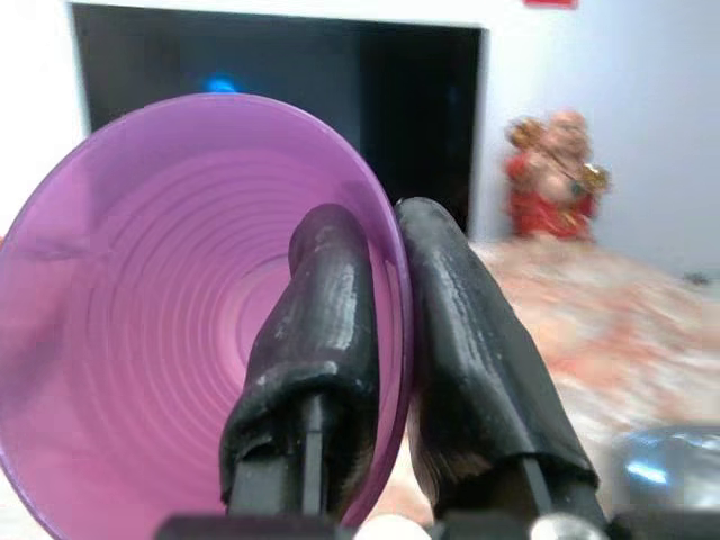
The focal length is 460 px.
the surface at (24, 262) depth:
100 mm
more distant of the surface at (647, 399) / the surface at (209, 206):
the surface at (647, 399)
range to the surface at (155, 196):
121 mm
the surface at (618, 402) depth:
396 mm
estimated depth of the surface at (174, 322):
131 mm
